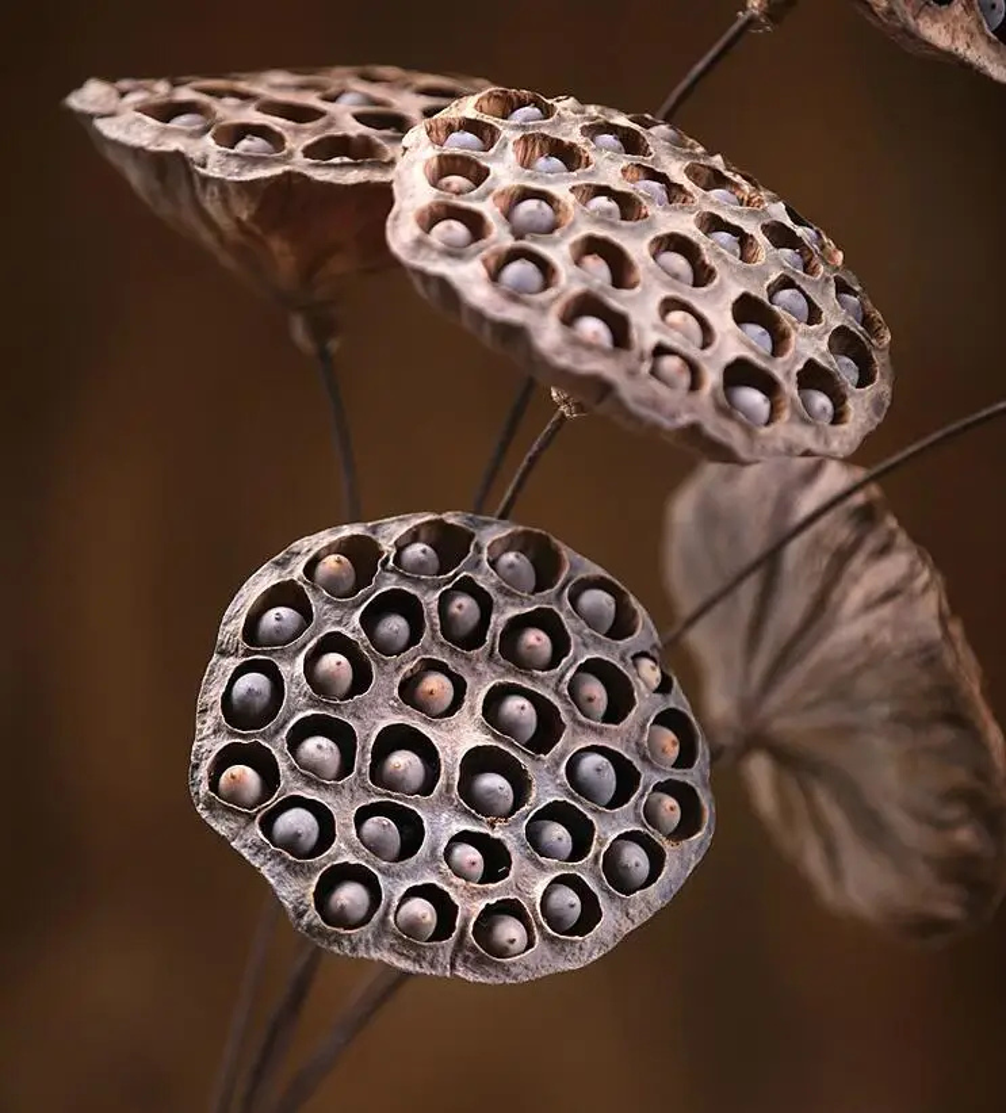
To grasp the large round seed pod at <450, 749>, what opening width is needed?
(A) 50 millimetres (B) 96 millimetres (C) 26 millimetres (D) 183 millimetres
B
